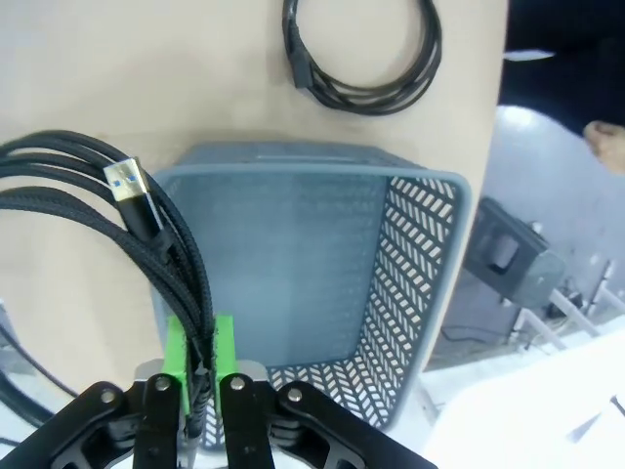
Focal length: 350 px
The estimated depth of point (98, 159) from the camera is 9.9 cm.
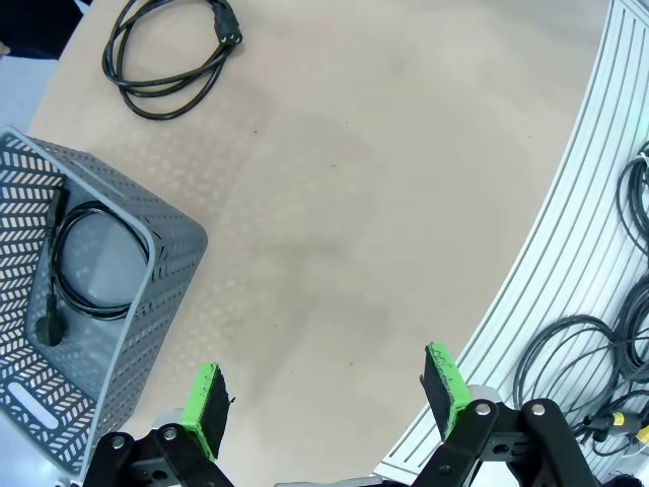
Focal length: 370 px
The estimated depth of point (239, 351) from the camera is 36.6 cm.
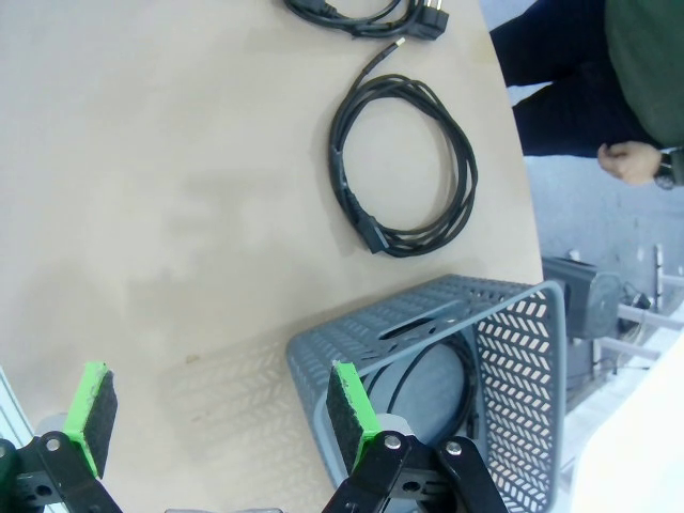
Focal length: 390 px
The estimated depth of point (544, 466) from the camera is 34.9 cm.
